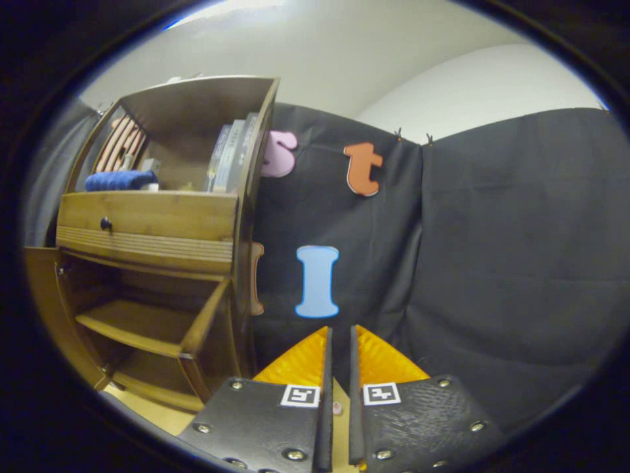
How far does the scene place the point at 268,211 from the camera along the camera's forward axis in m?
0.79

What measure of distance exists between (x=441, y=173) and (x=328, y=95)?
83.68 inches

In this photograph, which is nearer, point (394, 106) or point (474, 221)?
point (474, 221)

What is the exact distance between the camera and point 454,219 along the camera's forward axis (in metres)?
0.78

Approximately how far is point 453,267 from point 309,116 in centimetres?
103.1

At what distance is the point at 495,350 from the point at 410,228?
76.3 cm

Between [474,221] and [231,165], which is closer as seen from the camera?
[231,165]

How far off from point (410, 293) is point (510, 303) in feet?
1.76

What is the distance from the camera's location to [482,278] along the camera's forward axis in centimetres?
60.0

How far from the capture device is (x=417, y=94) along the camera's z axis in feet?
4.42

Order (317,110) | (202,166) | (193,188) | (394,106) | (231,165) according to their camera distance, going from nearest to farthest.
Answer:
(231,165)
(193,188)
(202,166)
(317,110)
(394,106)

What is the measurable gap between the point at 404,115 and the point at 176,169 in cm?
180.2

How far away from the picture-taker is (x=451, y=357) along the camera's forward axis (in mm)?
618

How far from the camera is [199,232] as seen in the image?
13.33 inches

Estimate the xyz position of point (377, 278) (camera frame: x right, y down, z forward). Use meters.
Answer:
(0.281, 0.220, 0.916)

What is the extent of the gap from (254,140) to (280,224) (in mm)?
436

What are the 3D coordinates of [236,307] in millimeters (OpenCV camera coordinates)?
(-164, 160, 389)

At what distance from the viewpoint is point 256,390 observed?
0.06 m

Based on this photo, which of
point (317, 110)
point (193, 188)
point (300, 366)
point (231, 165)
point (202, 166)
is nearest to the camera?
point (300, 366)

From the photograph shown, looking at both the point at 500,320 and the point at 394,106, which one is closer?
the point at 500,320

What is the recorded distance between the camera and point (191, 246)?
0.33m

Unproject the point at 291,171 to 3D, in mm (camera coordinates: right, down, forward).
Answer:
(-102, -299, 826)

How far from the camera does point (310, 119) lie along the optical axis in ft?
2.87
